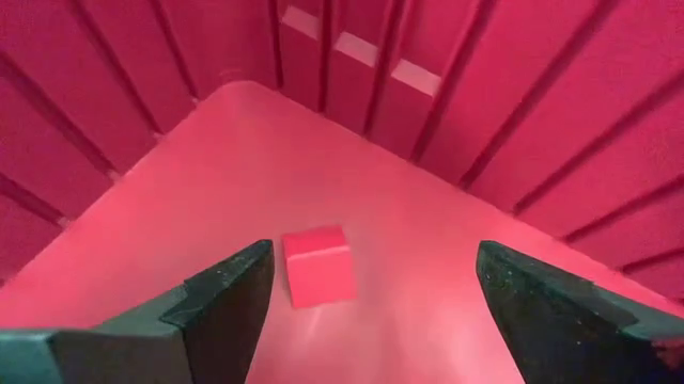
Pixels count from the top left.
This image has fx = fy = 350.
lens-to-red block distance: 17 cm
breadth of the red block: 3 cm
